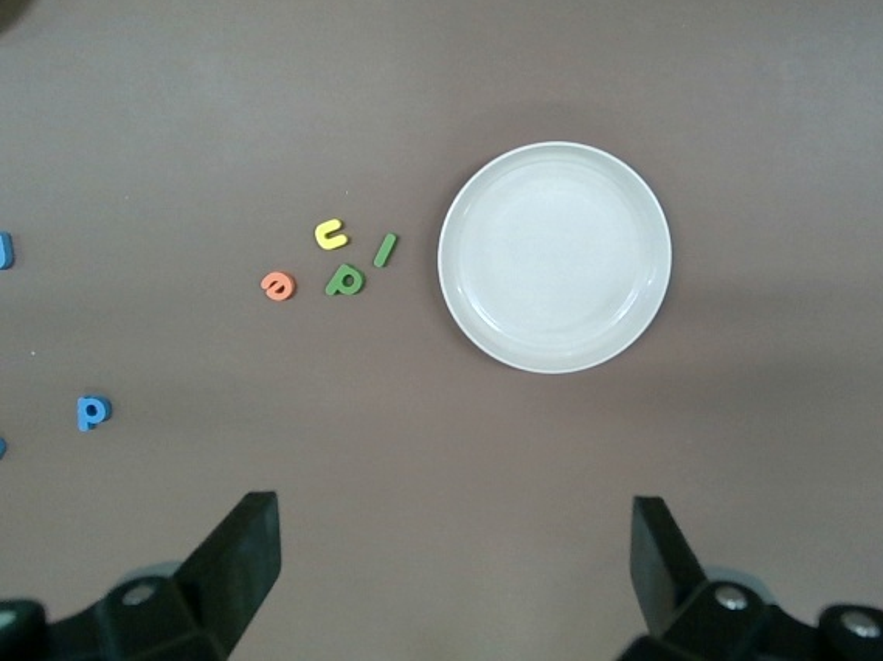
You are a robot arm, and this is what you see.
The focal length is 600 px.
The beige plate at x=554, y=258 — how wide is it in reality? Roughly is fine. about 8 inches
Give me the depth of the beige plate at x=554, y=258. Roughly is fine. about 21 inches
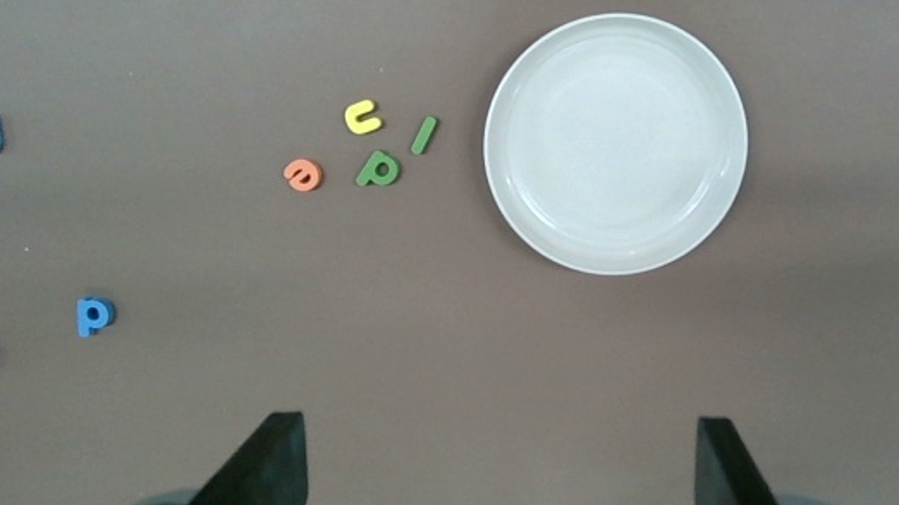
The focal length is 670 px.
Give me the depth of the beige plate at x=616, y=143. Roughly is fine. about 20 inches
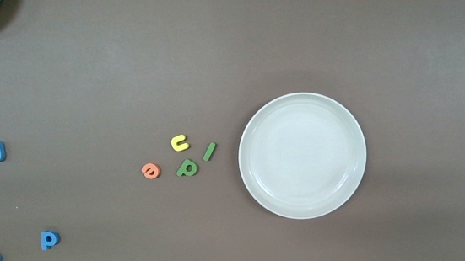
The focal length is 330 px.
Give me the depth of the beige plate at x=303, y=154. Roughly is fine. about 21 inches
